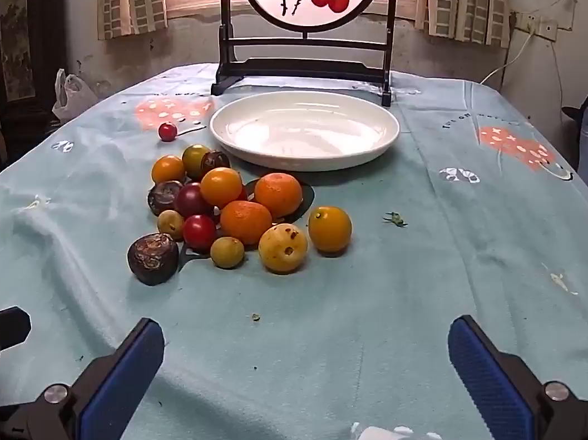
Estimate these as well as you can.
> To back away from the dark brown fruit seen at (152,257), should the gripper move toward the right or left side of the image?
right
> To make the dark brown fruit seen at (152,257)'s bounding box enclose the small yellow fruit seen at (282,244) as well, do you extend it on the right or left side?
right
